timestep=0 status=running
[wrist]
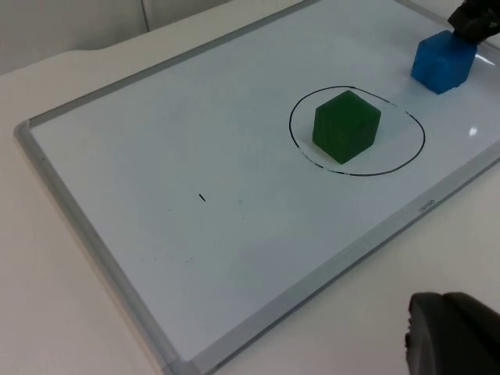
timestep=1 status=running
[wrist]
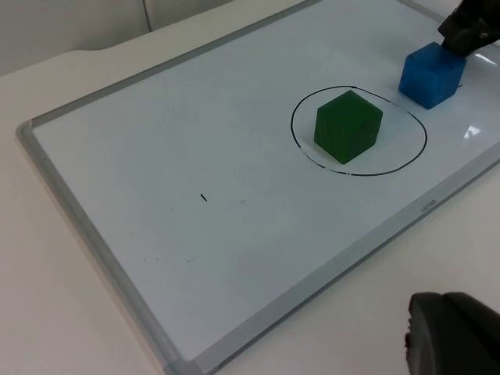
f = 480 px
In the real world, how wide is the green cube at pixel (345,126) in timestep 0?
The green cube at pixel (345,126) in timestep 0: about 7.4 centimeters.
